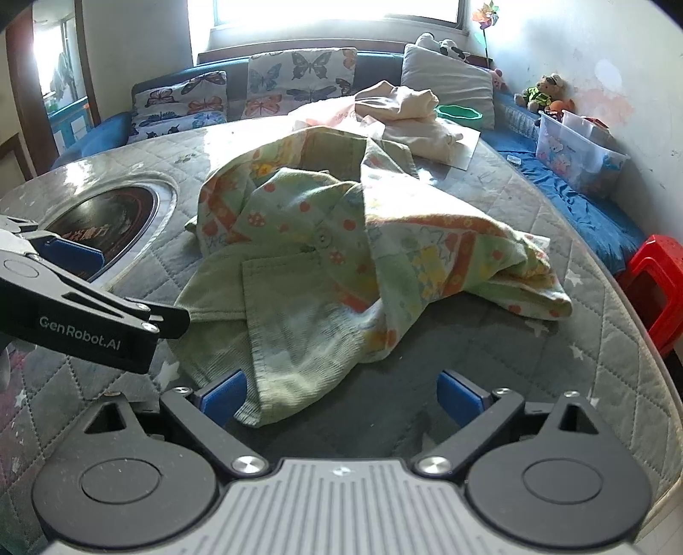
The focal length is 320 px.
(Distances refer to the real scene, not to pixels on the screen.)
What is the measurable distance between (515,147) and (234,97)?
1.592 metres

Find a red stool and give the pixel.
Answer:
(658,286)

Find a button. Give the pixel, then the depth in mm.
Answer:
[322, 239], 230 mm

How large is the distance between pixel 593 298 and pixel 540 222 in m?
0.117

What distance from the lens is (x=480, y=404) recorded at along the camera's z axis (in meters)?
0.095

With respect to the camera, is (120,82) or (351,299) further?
(120,82)

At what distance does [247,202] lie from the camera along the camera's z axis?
0.777 feet

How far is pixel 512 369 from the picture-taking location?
0.185m

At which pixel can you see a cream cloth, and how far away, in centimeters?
[405,111], 42.9 centimeters

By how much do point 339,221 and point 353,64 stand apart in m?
1.752

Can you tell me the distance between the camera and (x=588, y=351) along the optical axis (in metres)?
0.191

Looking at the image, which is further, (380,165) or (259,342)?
(380,165)

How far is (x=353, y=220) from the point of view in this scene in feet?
0.765

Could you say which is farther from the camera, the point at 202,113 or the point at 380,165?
the point at 202,113

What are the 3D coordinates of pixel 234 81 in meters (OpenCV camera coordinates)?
(-0.638, -1.260, 1.466)

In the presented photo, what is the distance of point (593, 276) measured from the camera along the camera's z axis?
25.0 cm

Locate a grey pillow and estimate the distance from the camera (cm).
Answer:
(448, 81), 147.8 cm

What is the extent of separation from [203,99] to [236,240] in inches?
69.94

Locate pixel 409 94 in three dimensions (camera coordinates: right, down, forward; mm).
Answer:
(106, -321, 422)

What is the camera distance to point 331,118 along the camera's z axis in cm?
34.8

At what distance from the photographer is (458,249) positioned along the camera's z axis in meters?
0.203
